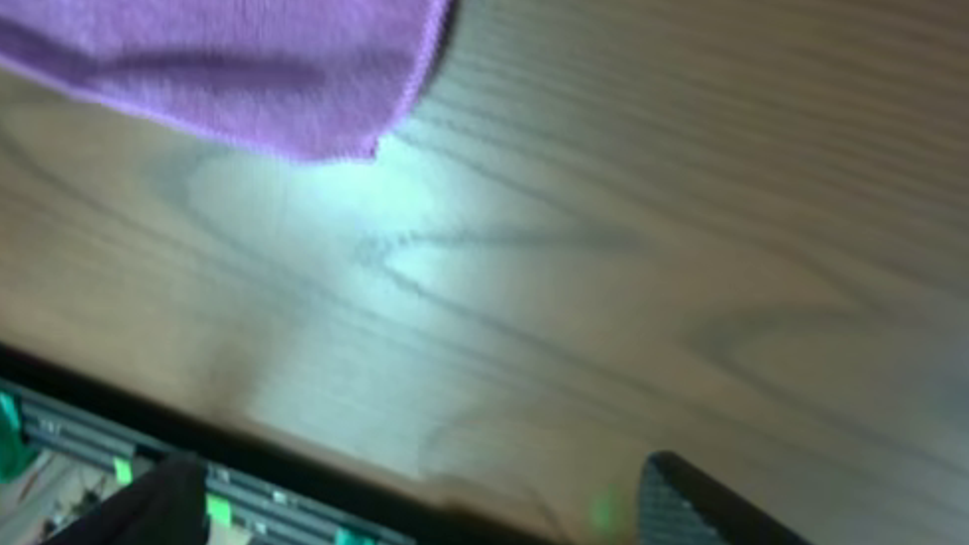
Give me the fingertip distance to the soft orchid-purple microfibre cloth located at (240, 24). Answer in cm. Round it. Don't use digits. Nineteen centimetres.
